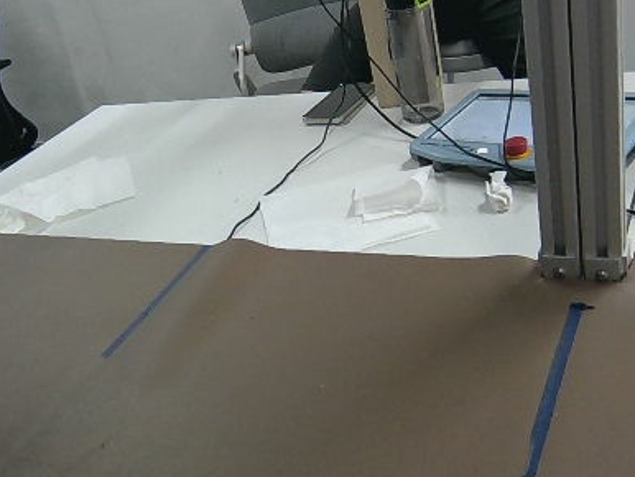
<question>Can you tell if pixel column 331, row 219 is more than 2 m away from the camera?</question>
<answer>No</answer>
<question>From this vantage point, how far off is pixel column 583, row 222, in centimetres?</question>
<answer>61.3 cm</answer>
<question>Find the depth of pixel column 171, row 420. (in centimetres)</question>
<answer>61.1 cm</answer>
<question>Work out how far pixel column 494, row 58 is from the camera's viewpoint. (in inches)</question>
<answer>62.2 in</answer>
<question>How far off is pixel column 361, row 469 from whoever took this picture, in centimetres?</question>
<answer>52.4 cm</answer>
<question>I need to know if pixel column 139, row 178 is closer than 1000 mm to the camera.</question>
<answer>No</answer>
